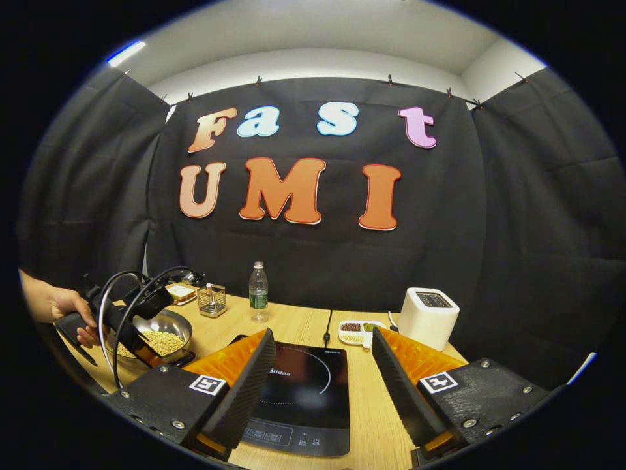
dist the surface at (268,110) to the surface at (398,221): 74.0 cm.
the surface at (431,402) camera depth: 4.3 cm.
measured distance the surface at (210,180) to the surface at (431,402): 97.1 cm.
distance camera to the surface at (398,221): 73.0 cm.
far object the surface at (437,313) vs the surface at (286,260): The surface at (286,260).
